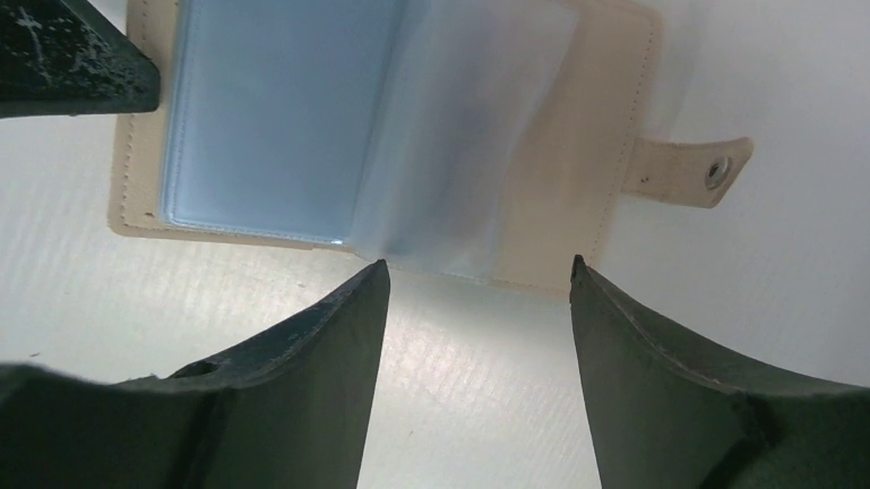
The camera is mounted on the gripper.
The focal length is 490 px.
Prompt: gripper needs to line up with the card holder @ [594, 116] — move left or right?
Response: right

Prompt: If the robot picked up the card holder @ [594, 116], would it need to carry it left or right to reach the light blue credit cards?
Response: left

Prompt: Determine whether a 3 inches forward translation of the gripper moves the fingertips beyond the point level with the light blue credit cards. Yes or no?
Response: Yes

